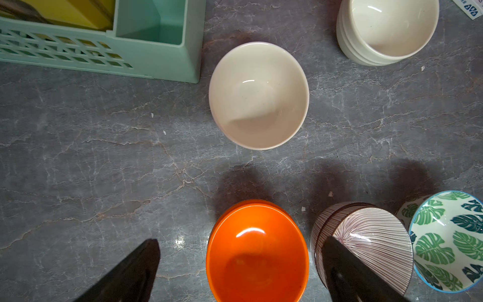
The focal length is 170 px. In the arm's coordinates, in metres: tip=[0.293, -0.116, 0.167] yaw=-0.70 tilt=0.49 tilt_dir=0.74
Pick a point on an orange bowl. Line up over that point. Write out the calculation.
Orange bowl: pixel (257, 254)
Going straight down, the gripper lands at: (232, 188)
Offset right in the image ≈ 0.032 m
Offset up in the image ≈ -0.078 m
Image right, in the arm's axes = (cos(yaw), sin(yaw)) = (cos(-0.70), sin(-0.70)) = (0.765, -0.644)
Image up, in the arm's axes = (-sin(yaw), cos(yaw)) = (0.644, 0.765)
Move = offset right * image right + offset up * image up = 0.032 * (0.765, -0.644) + (-0.078) * (0.644, 0.765) = (-0.026, -0.080) m
Goal = tip + move = (0.293, -0.116) + (-0.026, -0.080) = (0.267, -0.196) m
Length of the move = sqrt((-0.026)^2 + (-0.080)^2) = 0.084 m
Already lined up (within 0.02 m)? 0.084 >= 0.02, so no
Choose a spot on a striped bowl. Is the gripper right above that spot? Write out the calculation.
Striped bowl: pixel (369, 231)
Going straight down, the gripper lands at: (232, 188)
Offset right in the image ≈ 0.183 m
Offset up in the image ≈ -0.051 m
Image right, in the arm's axes = (cos(yaw), sin(yaw)) = (cos(-0.70), sin(-0.70)) = (0.765, -0.644)
Image up, in the arm's axes = (-sin(yaw), cos(yaw)) = (0.644, 0.765)
Move = offset right * image right + offset up * image up = 0.183 * (0.765, -0.644) + (-0.051) * (0.644, 0.765) = (0.107, -0.157) m
Goal = tip + move = (0.293, -0.116) + (0.107, -0.157) = (0.400, -0.273) m
Length of the move = sqrt(0.107^2 + (-0.157)^2) = 0.190 m
Lined up (within 0.02 m)? 0.190 >= 0.02, so no
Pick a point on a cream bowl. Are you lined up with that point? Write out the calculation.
Cream bowl: pixel (259, 86)
Going straight down, the gripper lands at: (232, 188)
Offset right in the image ≈ 0.038 m
Offset up in the image ≈ 0.137 m
Image right, in the arm's axes = (cos(yaw), sin(yaw)) = (cos(-0.70), sin(-0.70)) = (0.765, -0.644)
Image up, in the arm's axes = (-sin(yaw), cos(yaw)) = (0.644, 0.765)
Move = offset right * image right + offset up * image up = 0.038 * (0.765, -0.644) + 0.137 * (0.644, 0.765) = (0.117, 0.080) m
Goal = tip + move = (0.293, -0.116) + (0.117, 0.080) = (0.410, -0.036) m
Length of the move = sqrt(0.117^2 + 0.080^2) = 0.142 m
Lined up (within 0.02 m)? 0.142 >= 0.02, so no
